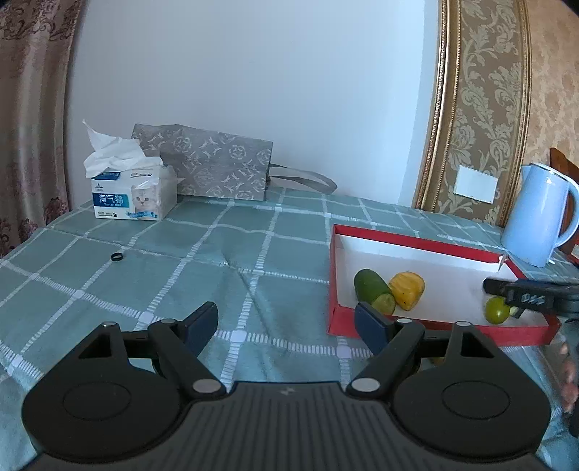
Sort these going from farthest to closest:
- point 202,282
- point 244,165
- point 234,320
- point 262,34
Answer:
point 262,34 → point 244,165 → point 202,282 → point 234,320

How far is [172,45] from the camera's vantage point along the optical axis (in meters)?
0.634

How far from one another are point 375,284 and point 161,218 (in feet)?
1.083

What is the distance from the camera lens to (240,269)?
0.311 meters

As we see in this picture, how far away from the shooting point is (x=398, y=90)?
0.678m

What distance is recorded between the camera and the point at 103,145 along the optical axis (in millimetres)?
341

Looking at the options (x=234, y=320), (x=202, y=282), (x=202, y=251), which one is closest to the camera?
(x=234, y=320)

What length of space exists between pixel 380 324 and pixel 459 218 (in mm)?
713

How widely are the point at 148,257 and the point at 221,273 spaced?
0.322 feet

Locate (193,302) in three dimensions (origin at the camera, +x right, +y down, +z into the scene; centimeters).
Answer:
(-9.0, 5.9, 24.7)

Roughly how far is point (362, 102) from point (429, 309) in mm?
652

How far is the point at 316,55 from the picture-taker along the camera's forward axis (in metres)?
0.651

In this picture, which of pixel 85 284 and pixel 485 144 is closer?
pixel 85 284

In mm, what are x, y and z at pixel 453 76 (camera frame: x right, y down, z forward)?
(473, -469, 557)

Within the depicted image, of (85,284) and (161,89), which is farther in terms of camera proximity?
(161,89)

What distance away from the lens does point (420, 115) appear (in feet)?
2.210

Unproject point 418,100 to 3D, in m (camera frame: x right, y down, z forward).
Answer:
(0.401, -0.432, 0.678)

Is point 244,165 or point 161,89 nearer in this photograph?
point 244,165

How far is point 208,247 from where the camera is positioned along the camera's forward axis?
1.138 feet

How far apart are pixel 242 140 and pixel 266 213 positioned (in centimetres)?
14.6

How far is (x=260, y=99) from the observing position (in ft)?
2.343

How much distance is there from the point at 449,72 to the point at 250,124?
0.615 m

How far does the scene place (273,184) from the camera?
65.4 cm
